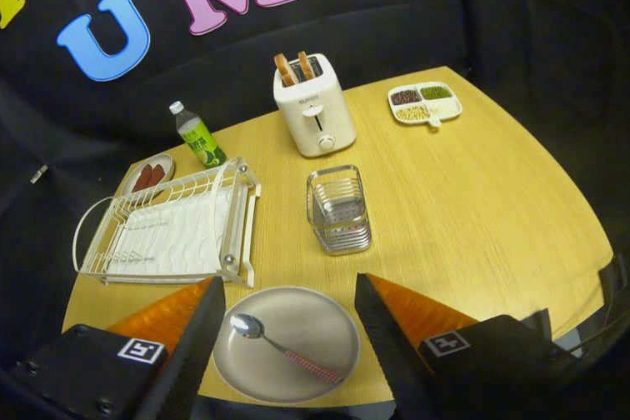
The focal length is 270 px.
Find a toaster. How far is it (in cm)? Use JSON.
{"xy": [310, 102], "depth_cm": 44.8}
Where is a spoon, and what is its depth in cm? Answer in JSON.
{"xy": [247, 323], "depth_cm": 30.7}
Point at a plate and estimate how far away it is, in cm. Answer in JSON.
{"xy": [310, 325], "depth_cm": 28.9}
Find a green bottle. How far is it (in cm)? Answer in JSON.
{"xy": [192, 129], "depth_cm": 55.0}
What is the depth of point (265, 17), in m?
0.622
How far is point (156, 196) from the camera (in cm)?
64.6
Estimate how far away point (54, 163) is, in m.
0.822
